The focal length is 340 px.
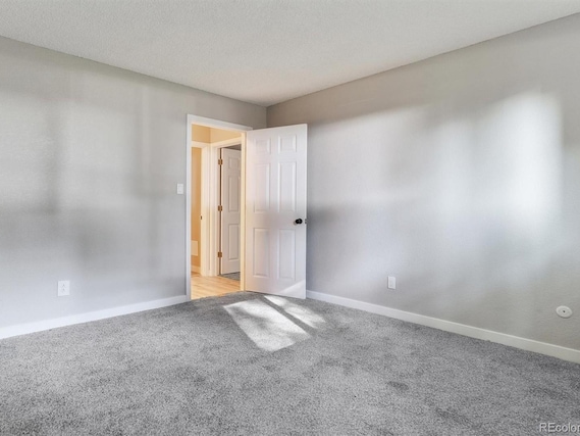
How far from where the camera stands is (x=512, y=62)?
2726mm

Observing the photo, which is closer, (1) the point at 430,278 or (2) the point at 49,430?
(2) the point at 49,430

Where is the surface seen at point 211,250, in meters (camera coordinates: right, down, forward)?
(-1.30, 0.54, 5.58)

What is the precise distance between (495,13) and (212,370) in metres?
3.13

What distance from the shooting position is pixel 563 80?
2.52m

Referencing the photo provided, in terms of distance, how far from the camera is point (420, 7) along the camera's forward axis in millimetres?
2362

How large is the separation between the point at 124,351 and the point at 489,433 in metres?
2.31

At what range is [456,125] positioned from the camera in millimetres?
3015

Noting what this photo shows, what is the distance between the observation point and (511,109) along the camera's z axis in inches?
107

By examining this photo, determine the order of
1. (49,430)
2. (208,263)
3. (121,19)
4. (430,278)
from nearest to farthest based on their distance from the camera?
(49,430) → (121,19) → (430,278) → (208,263)

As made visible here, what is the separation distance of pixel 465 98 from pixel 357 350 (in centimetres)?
228

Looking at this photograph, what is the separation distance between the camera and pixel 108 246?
3274mm

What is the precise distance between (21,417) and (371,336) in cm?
235

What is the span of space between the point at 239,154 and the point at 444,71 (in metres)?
3.59

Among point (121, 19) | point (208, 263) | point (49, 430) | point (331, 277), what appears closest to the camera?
point (49, 430)

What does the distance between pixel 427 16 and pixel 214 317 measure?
309 cm

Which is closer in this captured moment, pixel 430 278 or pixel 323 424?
pixel 323 424

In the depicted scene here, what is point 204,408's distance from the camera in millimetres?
1753

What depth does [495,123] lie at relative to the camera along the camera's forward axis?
2.80 m

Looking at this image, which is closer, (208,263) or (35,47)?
(35,47)

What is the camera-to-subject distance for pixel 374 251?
3.58m

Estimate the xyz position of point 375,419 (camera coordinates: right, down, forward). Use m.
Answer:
(0.42, 1.00, 1.71)

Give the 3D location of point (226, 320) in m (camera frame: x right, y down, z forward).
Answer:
(-0.61, 0.97, 3.23)
